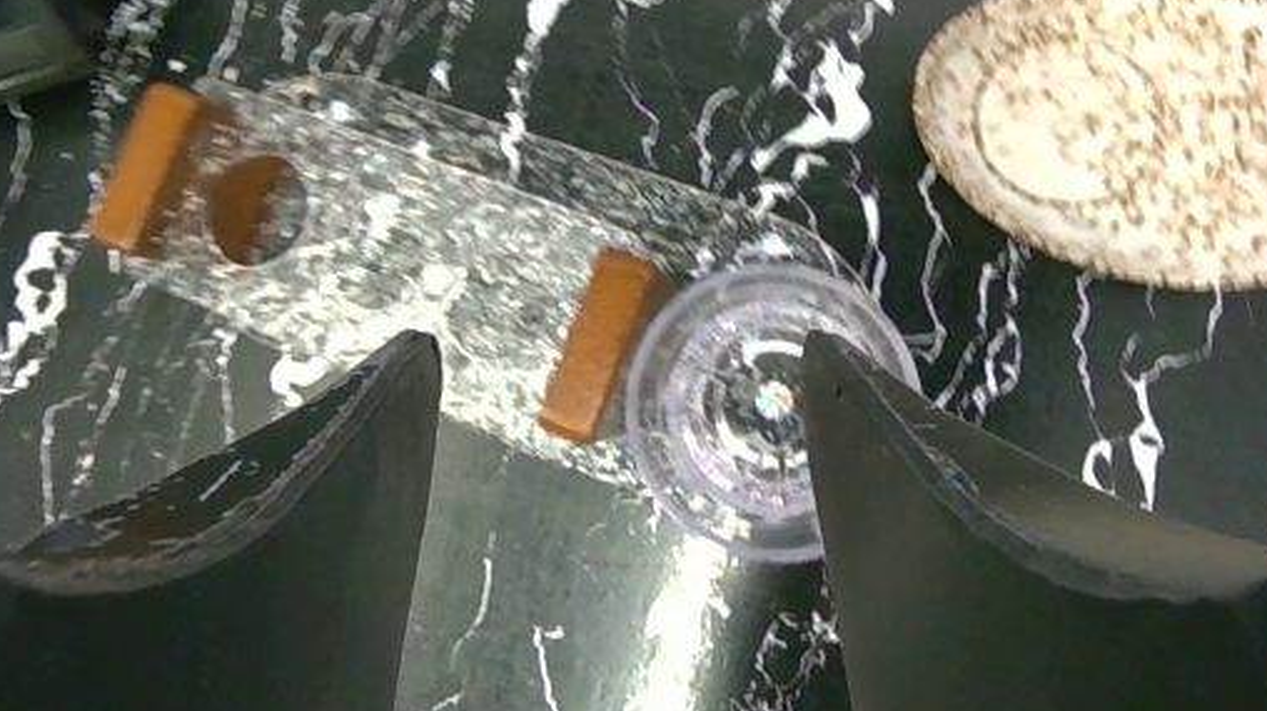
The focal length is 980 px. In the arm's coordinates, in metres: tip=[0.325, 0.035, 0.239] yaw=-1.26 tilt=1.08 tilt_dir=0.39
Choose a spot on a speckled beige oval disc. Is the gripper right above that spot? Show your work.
Speckled beige oval disc: at (1168, 130)
Spot straight below the gripper: (702, 399)
Error right in the image ~ 0.168 m
Error up in the image ~ 0.098 m
Image right, in the arm's axes = (cos(yaw), sin(yaw)) = (cos(-1.26), sin(-1.26)) = (0.306, -0.952)
Image up, in the arm's axes = (-sin(yaw), cos(yaw)) = (0.952, 0.306)
Move = error right * image right + error up * image up = 0.168 * (0.306, -0.952) + 0.098 * (0.952, 0.306) = (0.145, -0.130) m
Goal = tip + move = (0.325, 0.035) + (0.145, -0.130) = (0.470, -0.095) m
Length of the move = sqrt(0.145**2 + (-0.130)**2) = 0.195 m
Lined up (within 0.02 m)? 0.195 >= 0.02, so no
